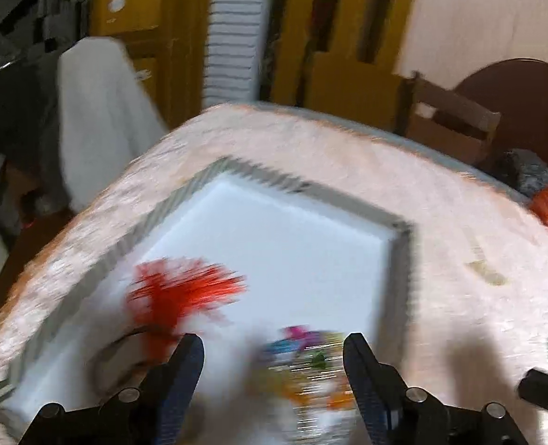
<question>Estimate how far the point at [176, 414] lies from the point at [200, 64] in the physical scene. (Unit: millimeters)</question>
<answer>1172 millimetres</answer>
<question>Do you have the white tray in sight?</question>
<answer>yep</answer>
